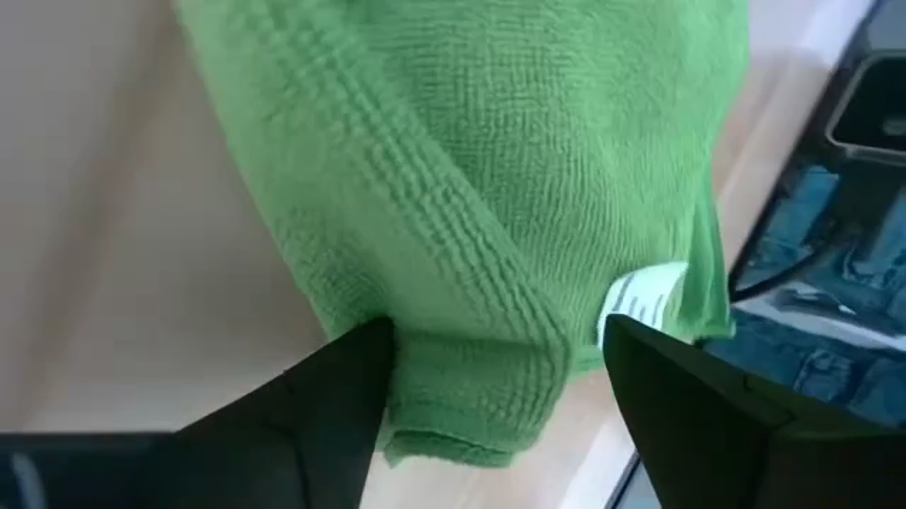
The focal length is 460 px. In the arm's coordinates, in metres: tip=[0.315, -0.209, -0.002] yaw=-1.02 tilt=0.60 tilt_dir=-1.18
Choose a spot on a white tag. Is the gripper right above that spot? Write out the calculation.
White tag: at (644, 296)
Where the gripper would land: (499, 338)
Error right in the image ~ 0.057 m
Error up in the image ~ -0.005 m, after correcting for the viewing angle (in raw pixels, the point is above the landing spot)
Image right, in the arm's axes = (cos(yaw), sin(yaw)) = (cos(-1.02), sin(-1.02)) = (0.523, -0.852)
Image up, in the arm's axes = (-sin(yaw), cos(yaw)) = (0.852, 0.523)
Move = error right * image right + error up * image up = 0.057 * (0.523, -0.852) + (-0.005) * (0.852, 0.523) = (0.026, -0.051) m
Goal = tip + move = (0.315, -0.209) + (0.026, -0.051) = (0.341, -0.260) m
Distance to move = sqrt(0.026**2 + (-0.051)**2) = 0.057 m
Lined up (within 0.02 m)? 0.057 >= 0.02, so no
